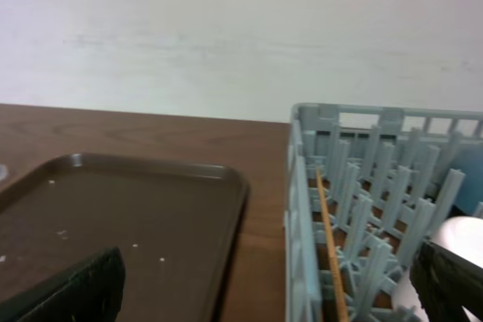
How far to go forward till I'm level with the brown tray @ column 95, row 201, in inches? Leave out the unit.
9.8
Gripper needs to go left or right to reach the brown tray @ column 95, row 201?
left
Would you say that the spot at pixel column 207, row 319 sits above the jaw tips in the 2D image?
no
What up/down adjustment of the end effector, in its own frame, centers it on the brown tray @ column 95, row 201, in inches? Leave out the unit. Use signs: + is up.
-5.1
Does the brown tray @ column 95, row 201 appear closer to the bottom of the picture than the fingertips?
no
